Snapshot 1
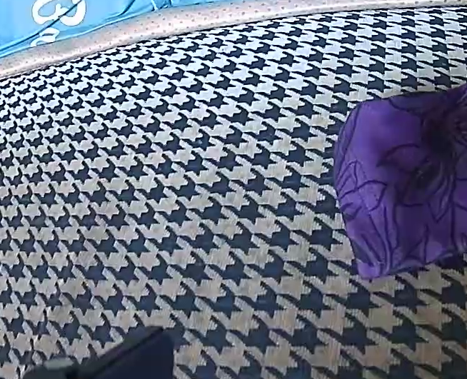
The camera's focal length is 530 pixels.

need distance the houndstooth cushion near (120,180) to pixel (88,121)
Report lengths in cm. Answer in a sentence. That's roughly 9.7 centimetres.
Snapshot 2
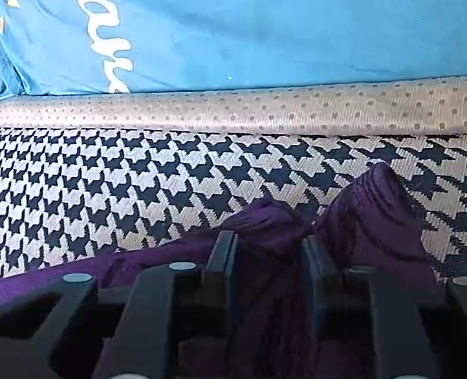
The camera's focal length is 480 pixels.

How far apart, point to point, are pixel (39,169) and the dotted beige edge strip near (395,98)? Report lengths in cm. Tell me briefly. Estimated: 26.5 centimetres.
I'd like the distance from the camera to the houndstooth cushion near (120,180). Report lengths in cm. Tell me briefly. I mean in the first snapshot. Somewhere near 39.8 centimetres.
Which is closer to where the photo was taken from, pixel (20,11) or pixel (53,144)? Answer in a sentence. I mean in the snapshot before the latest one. Pixel (53,144) is closest.
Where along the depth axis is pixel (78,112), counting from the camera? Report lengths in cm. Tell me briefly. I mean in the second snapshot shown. About 37.7 centimetres.
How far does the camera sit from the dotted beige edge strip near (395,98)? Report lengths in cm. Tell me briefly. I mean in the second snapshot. Somewhere near 24.3 centimetres.
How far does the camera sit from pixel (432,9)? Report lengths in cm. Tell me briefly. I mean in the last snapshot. 22.7 centimetres, roughly.
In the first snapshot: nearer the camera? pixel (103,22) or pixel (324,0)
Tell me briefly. pixel (324,0)
